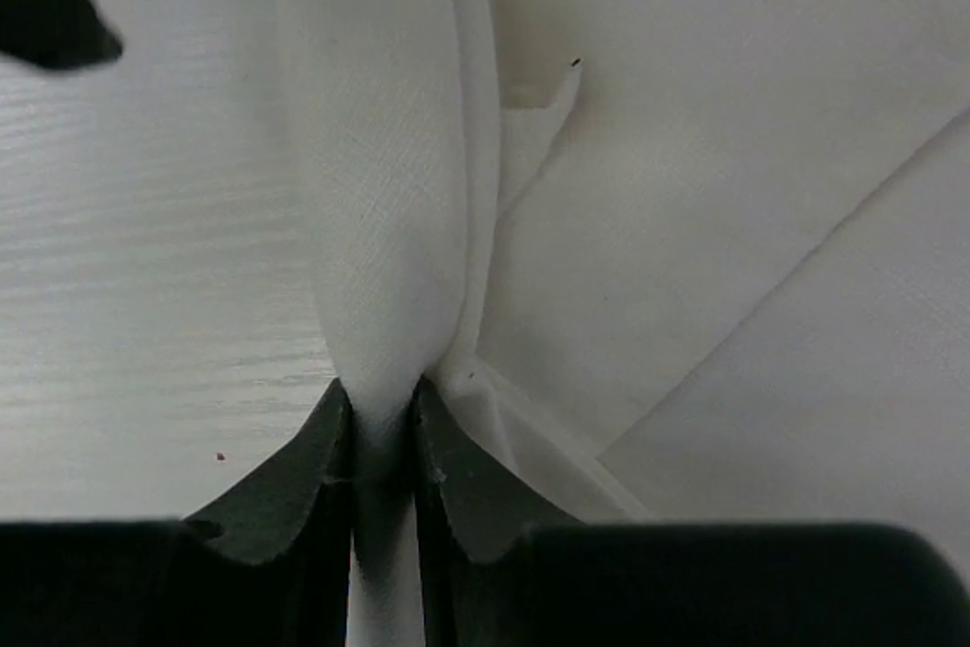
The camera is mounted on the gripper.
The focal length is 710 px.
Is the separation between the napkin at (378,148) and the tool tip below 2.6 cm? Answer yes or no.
no
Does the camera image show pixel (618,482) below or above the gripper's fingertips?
below
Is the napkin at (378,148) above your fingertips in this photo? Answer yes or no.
yes
